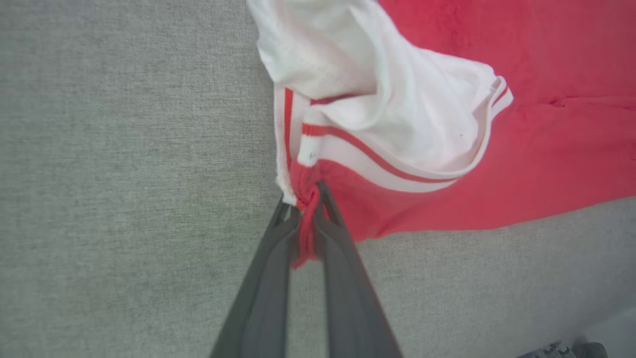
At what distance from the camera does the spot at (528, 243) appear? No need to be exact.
Approximately 0.17 m.
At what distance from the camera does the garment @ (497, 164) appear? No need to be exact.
Approximately 0.16 m.
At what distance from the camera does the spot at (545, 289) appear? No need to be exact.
Approximately 0.18 m.
